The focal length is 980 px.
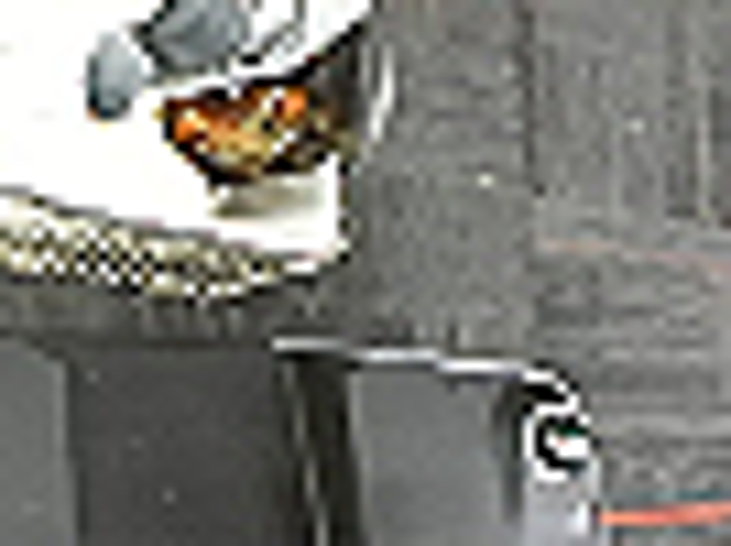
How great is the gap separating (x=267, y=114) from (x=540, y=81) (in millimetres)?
620

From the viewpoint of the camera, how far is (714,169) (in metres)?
1.461

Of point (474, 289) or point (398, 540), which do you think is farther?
point (474, 289)

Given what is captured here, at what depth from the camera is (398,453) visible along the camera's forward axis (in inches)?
25.18

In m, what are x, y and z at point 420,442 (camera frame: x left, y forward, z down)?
(-0.034, 0.654, 0.112)

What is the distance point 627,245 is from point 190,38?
0.796 meters

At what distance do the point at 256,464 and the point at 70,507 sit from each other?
0.152 metres

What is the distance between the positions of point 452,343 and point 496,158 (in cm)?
23.6

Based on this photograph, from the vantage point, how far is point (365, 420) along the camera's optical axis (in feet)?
2.071

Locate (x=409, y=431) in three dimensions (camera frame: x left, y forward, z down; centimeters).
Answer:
(-2.7, 65.2, 10.5)

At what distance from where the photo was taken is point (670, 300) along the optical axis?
4.400ft

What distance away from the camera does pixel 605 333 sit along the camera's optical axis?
1.243 meters

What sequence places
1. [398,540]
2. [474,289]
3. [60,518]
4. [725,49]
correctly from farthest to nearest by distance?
[725,49], [474,289], [398,540], [60,518]

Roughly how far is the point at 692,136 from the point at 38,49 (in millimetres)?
1031

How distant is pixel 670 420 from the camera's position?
1.296 meters

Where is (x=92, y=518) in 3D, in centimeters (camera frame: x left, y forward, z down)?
(15.2, 52.7, 13.8)

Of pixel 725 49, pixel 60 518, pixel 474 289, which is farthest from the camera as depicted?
pixel 725 49

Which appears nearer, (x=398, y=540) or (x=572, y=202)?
(x=398, y=540)

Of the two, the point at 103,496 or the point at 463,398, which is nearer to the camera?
the point at 103,496

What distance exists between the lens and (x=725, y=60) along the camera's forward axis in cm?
153.3

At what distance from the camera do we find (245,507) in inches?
23.41

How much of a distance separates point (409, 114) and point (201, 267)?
40.5 centimetres

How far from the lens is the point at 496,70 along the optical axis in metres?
1.201
